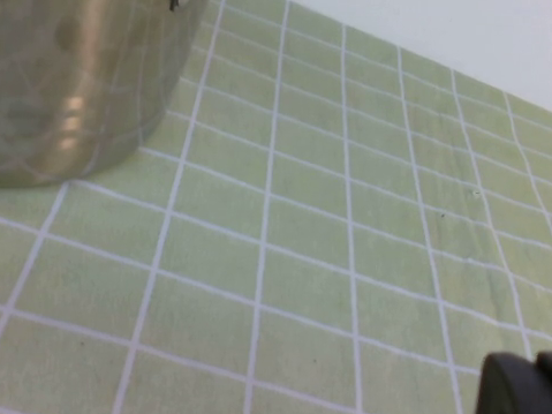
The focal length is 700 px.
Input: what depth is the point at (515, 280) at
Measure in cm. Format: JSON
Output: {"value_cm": 40.4}
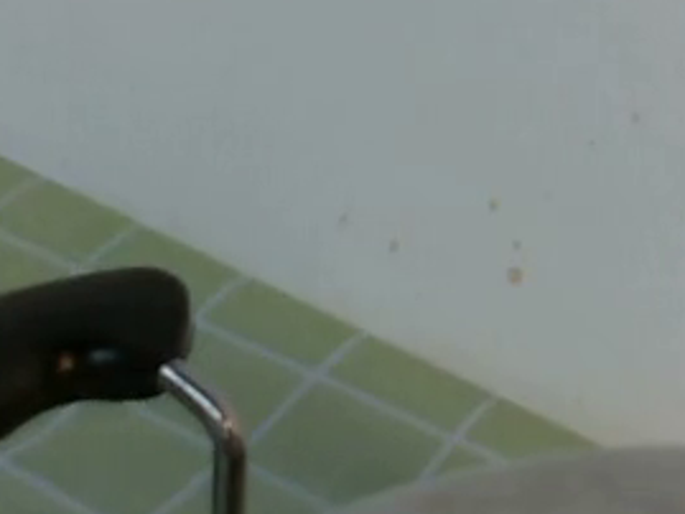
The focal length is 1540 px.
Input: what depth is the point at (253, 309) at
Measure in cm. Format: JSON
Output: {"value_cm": 46.8}
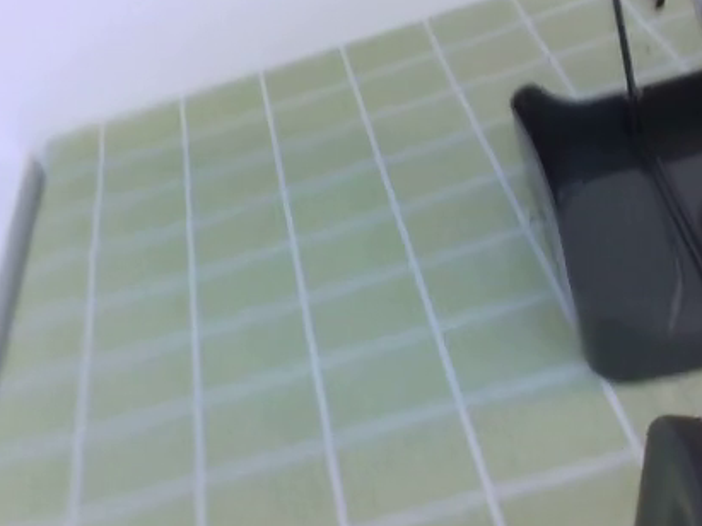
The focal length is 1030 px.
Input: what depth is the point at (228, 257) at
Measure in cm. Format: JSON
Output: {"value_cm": 49.0}
